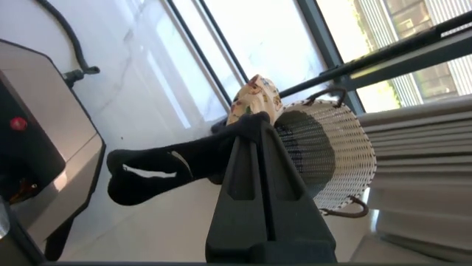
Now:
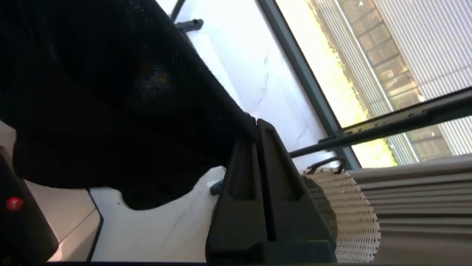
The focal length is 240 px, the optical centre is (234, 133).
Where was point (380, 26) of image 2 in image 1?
out of view
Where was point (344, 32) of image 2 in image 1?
out of view
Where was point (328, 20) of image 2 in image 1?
out of view
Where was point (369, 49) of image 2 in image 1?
out of view
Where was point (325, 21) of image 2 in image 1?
out of view
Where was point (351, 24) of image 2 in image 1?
out of view
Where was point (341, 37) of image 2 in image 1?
out of view
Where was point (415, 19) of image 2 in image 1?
out of view
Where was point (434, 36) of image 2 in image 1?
out of view
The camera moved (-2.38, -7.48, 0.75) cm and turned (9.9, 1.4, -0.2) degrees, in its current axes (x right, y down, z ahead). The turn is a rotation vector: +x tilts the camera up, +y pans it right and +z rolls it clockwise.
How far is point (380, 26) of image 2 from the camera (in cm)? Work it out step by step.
Match in image 1: out of view, so can't triangulate
Estimated depth ≈ 182.1 cm
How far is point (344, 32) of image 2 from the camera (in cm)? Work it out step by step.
Match in image 1: out of view, so can't triangulate
Estimated depth ≈ 198.8 cm
